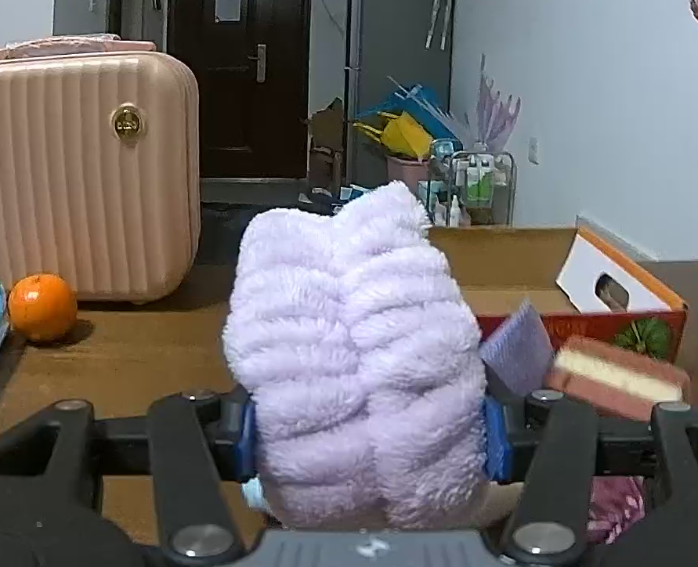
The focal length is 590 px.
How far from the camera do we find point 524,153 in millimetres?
2018

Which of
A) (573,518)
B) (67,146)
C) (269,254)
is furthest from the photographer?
(67,146)

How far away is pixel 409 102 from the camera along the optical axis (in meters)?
2.64

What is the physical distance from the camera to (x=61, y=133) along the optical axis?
46.7cm

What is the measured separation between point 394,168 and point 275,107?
219.5 centimetres

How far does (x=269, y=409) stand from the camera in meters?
0.12

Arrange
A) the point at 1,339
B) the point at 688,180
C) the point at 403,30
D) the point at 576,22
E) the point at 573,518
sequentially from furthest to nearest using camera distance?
the point at 403,30 → the point at 576,22 → the point at 688,180 → the point at 1,339 → the point at 573,518

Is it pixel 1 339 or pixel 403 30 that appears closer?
pixel 1 339

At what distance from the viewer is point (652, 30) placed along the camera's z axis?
3.726ft

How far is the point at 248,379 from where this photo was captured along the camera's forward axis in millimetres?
121

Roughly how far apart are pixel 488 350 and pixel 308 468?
17.3cm

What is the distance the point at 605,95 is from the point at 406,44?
1.74m

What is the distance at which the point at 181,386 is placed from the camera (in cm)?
41.9

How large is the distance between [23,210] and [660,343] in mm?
556

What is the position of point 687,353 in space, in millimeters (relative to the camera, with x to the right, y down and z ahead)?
(305, 70, 467)

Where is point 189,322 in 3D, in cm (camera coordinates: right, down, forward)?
(-14.7, 3.7, 52.7)

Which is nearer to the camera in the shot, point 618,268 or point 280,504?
point 280,504

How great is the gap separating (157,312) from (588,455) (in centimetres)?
50.6

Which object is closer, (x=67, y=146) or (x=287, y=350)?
(x=287, y=350)

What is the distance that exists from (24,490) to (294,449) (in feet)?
0.19

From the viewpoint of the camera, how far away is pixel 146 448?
3.98 inches

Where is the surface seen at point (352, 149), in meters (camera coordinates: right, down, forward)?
(0.015, -0.718, 3.087)

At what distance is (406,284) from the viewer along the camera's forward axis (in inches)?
5.13
